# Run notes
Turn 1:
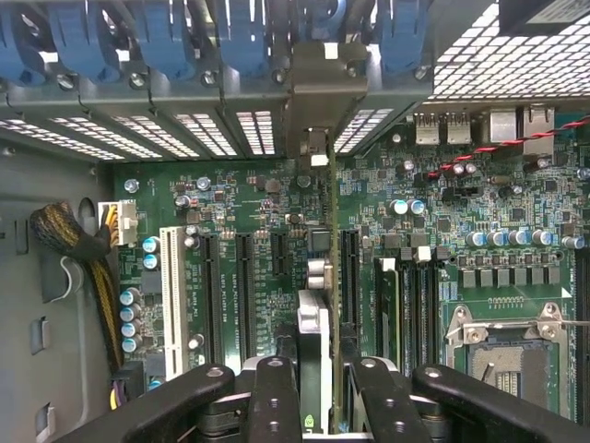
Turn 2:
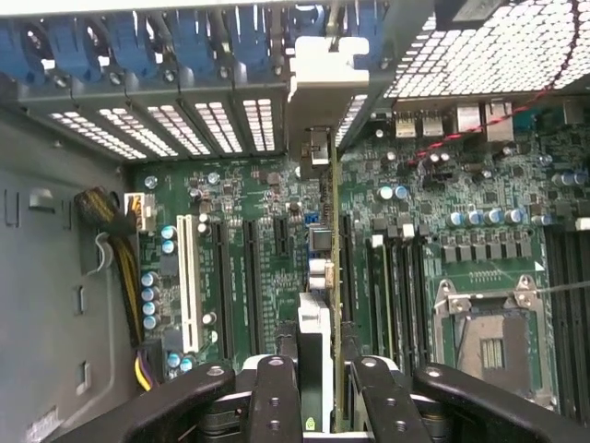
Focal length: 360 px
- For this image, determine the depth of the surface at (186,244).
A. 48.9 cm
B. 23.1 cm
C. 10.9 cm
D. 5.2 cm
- B
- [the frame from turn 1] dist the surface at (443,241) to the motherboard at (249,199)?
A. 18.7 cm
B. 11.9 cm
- B
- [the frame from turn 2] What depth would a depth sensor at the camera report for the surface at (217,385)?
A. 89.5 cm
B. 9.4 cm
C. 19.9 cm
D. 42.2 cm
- B
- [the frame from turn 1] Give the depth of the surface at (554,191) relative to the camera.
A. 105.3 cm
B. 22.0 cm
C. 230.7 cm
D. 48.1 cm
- B
